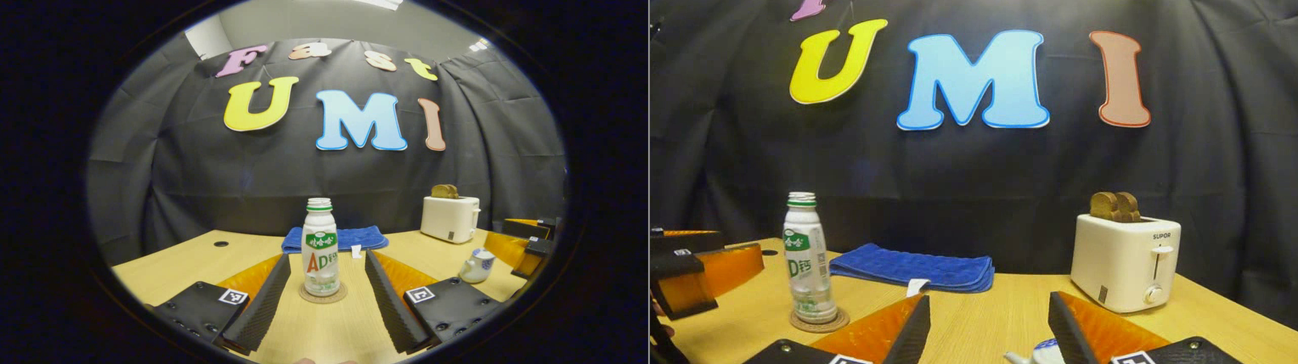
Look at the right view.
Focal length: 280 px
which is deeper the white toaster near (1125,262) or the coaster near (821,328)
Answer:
white toaster
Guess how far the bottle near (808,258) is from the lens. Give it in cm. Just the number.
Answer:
26.8
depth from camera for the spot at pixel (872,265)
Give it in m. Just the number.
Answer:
0.529
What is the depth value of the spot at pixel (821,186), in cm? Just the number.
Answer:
66.3
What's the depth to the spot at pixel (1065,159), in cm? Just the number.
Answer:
59.4
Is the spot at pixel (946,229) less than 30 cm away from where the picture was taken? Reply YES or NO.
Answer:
NO
